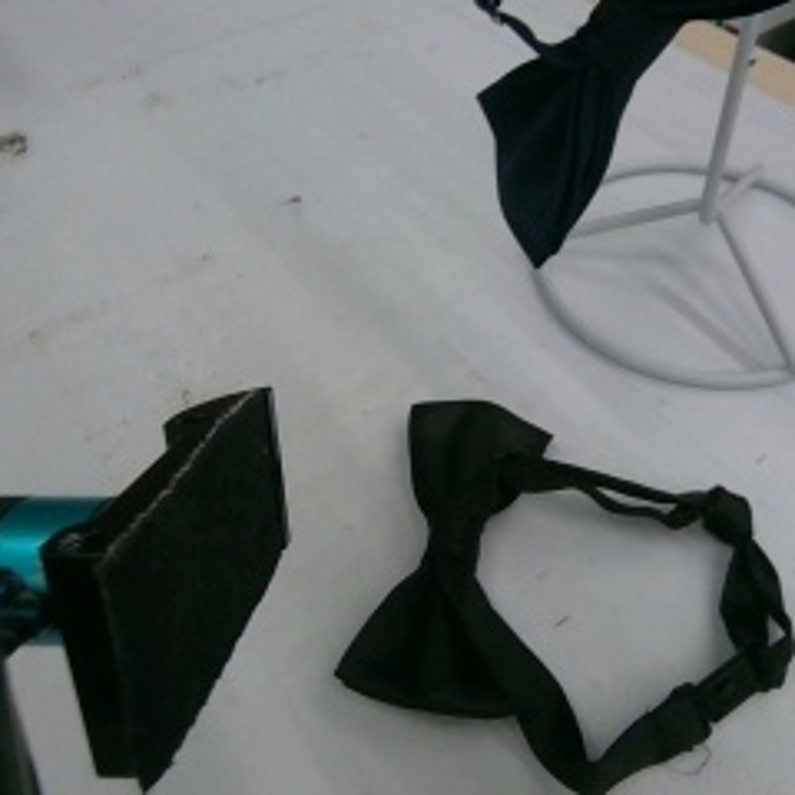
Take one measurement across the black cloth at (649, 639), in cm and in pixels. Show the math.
Physical span: about 9.9 cm
Endpoints: (425, 557), (777, 687)
Apparent span = sqrt((777 - 425)^2 + (687 - 557)^2) = 375 px
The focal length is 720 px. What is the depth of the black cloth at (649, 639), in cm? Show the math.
Distance = focal length * physical span / apparent span = 720 * 9.9 / 375 = 19.0 cm
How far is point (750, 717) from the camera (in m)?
0.189
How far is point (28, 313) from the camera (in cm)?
28.1
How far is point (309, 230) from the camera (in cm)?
31.1
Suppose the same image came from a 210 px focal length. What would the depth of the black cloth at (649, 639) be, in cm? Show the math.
Distance = focal length * physical span / apparent span = 210 * 9.9 / 375 = 5.5 cm
